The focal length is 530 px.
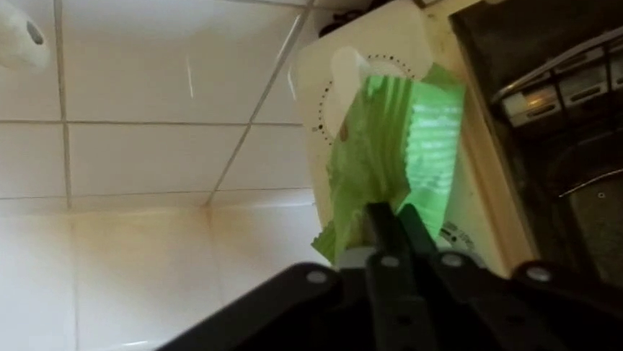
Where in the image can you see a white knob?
(347, 74)

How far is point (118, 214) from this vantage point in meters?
0.449

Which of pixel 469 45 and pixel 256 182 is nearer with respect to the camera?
pixel 469 45

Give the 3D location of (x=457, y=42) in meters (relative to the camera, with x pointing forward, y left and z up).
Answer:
(0.218, -0.060, 0.055)

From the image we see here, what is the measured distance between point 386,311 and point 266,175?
34.6 cm

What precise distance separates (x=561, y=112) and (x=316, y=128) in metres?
0.155

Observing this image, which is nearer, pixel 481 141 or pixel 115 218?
pixel 481 141

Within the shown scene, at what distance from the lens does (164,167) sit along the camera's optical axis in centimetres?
39.1

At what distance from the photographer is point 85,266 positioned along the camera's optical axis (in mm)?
425

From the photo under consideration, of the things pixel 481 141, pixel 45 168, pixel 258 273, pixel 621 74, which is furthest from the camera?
pixel 258 273

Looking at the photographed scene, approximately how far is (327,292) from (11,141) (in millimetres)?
276

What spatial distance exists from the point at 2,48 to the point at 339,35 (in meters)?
0.135

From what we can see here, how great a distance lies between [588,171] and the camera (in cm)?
36.9

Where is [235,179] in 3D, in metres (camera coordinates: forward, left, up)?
(0.437, 0.063, -0.003)

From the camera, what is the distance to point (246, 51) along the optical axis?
0.916 ft

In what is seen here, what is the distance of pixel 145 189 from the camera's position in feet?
1.386

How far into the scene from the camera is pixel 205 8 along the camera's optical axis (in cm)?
24.2

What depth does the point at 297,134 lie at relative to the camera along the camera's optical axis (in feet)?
1.251
